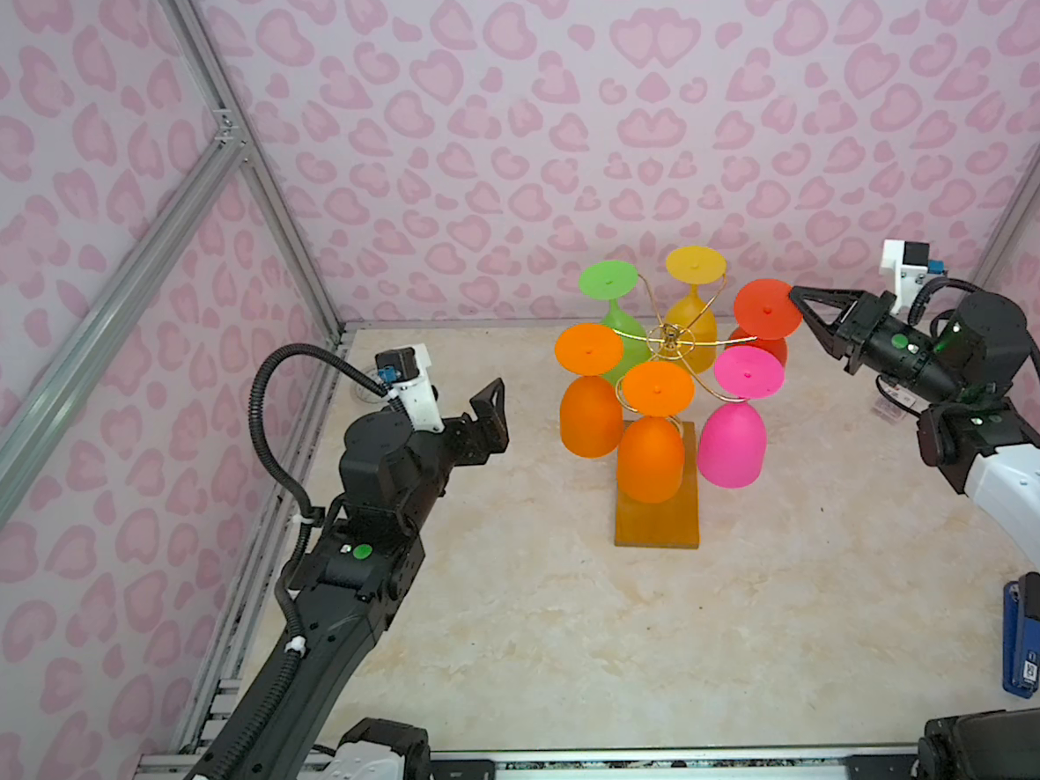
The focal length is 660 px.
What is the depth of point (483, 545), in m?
0.960
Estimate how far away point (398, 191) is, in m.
1.052
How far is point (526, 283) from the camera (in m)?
1.199
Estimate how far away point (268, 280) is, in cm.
106.5
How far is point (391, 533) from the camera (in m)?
0.588
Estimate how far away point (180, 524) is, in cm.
84.9
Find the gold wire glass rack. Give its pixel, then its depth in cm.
(638, 525), 94.7 cm
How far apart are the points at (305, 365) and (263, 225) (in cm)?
25.7
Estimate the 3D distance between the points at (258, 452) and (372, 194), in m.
0.653
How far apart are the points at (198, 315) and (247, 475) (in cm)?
26.2
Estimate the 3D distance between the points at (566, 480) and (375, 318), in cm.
53.1
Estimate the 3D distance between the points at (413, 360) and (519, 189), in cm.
49.3
